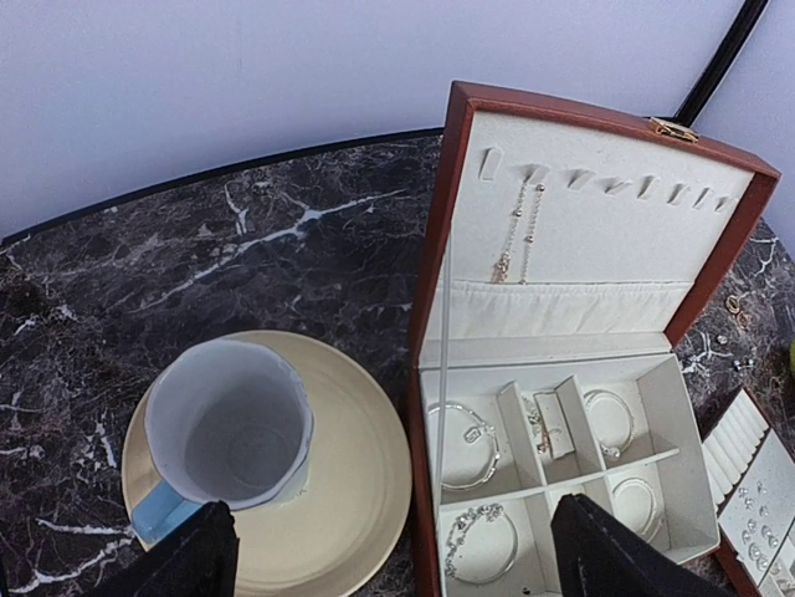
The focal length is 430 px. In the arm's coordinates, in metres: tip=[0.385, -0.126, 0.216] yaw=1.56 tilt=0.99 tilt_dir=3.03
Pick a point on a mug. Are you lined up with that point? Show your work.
Mug: at (227, 417)
Where the gripper would land, going straight down: (353, 537)
Error right in the picture ≈ -0.082 m
Error up in the picture ≈ 0.069 m
Picture right, in the arm's axes = (cos(yaw), sin(yaw)) = (cos(1.56), sin(1.56)) = (0.011, 1.000)
Picture up, in the arm's axes = (-sin(yaw), cos(yaw)) = (-1.000, 0.011)
Move = error right · picture right + error up · picture up = -0.082 · (0.011, 1.000) + 0.069 · (-1.000, 0.011) = (-0.070, -0.081) m
Target = tip + move = (0.385, -0.126) + (-0.070, -0.081) = (0.315, -0.207) m
Distance to move = √((-0.070)² + (-0.081)²) = 0.107 m
Lined up (within 0.02 m)? 0.107 ≥ 0.02, so no
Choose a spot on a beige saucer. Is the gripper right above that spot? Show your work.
Beige saucer: at (318, 544)
Where the gripper would land, going straight down: (353, 537)
Error right in the picture ≈ -0.023 m
Error up in the picture ≈ -0.005 m
Picture right, in the arm's axes = (cos(yaw), sin(yaw)) = (cos(1.56), sin(1.56)) = (0.011, 1.000)
Picture up, in the arm's axes = (-sin(yaw), cos(yaw)) = (-1.000, 0.011)
Move = error right · picture right + error up · picture up = -0.023 · (0.011, 1.000) + (-0.005) · (-1.000, 0.011) = (0.005, -0.023) m
Target = tip + move = (0.385, -0.126) + (0.005, -0.023) = (0.390, -0.149) m
Distance to move = √(0.005² + (-0.023)²) = 0.024 m
Lined up (within 0.02 m)? 0.024 ≥ 0.02, so no
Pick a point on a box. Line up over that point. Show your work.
Box: at (589, 226)
Where the gripper would land, going straight down: (353, 537)
Error right in the picture ≈ 0.124 m
Error up in the picture ≈ 0.152 m
Picture right, in the arm's axes = (cos(yaw), sin(yaw)) = (cos(1.56), sin(1.56)) = (0.011, 1.000)
Picture up, in the arm's axes = (-sin(yaw), cos(yaw)) = (-1.000, 0.011)
Move = error right · picture right + error up · picture up = 0.124 · (0.011, 1.000) + 0.152 · (-1.000, 0.011) = (-0.151, 0.126) m
Target = tip + move = (0.385, -0.126) + (-0.151, 0.126) = (0.234, 0.000) m
Distance to move = √((-0.151)² + 0.126²) = 0.197 m
Lined up before the move (within 0.02 m)? 0.197 ≥ 0.02, so no
